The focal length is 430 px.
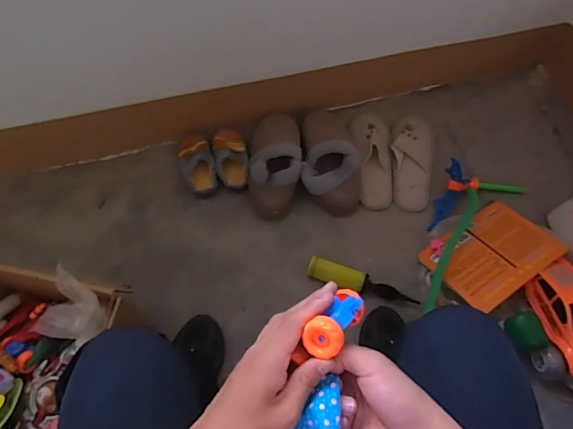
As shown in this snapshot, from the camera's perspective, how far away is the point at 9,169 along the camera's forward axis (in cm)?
100.6

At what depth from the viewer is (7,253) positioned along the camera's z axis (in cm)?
97.1

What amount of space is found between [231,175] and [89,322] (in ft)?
1.501

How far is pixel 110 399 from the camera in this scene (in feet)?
1.354

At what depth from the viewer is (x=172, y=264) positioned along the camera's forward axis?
0.962 meters

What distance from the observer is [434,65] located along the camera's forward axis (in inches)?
47.55

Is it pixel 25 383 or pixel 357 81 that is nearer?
pixel 25 383

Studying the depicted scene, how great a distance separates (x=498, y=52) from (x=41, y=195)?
1.247 metres

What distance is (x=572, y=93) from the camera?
1.115 meters

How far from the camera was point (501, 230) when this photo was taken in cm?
96.0

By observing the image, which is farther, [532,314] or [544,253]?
[544,253]

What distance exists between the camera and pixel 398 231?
98.7 centimetres

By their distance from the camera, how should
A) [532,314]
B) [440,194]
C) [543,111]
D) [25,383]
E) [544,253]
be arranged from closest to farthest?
[25,383] → [532,314] → [544,253] → [440,194] → [543,111]

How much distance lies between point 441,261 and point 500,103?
1.816ft

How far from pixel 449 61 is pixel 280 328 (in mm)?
1090

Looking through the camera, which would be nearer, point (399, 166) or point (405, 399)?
point (405, 399)

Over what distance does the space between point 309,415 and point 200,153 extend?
721 millimetres

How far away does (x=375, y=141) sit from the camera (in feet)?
3.468

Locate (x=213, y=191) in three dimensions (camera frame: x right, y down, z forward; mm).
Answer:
(-170, -55, 999)

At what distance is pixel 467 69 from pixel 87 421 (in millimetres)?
1217

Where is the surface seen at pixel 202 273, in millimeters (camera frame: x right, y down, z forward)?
(-184, 129, 952)

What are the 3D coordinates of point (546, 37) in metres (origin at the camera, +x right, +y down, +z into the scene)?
(0.684, -0.466, 1.138)

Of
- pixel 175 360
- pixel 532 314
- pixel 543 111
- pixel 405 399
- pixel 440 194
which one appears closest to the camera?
pixel 405 399
